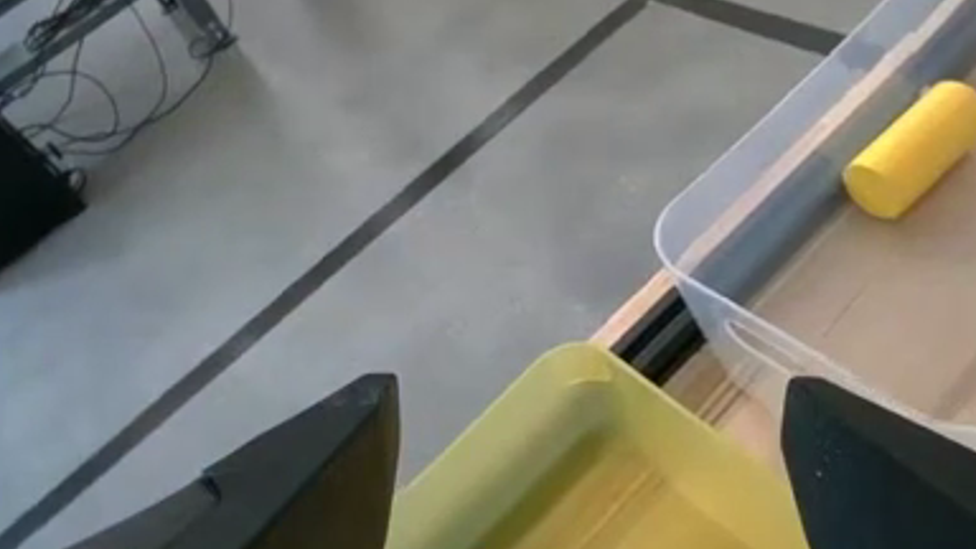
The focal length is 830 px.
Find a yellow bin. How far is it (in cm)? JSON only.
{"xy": [590, 491], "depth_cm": 32.9}
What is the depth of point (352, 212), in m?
1.994
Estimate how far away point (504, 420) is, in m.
0.300
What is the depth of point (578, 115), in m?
1.926
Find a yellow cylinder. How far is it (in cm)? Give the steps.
Location: (941, 125)
Endpoints: (892, 122), (941, 174)
Size in the image = √((941 − 892)² + (174 − 122)²) = 71 px
Physical size ≈ 3.0 cm
Depth = focal length × physical size / size in the image = 830 × 3.0 / 71 = 35.1 cm
